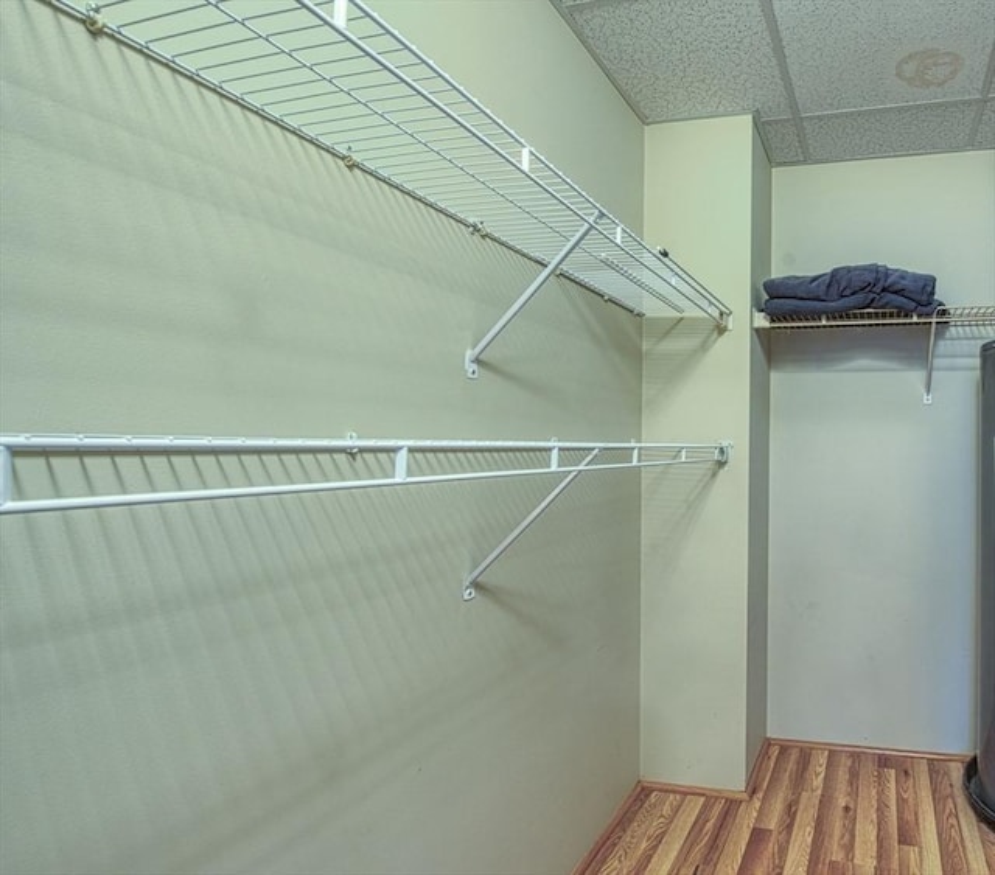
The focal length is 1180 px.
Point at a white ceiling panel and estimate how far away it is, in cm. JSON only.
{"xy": [890, 131], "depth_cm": 380.5}
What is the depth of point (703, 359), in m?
3.80
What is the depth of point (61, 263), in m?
1.98
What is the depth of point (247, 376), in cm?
220.7
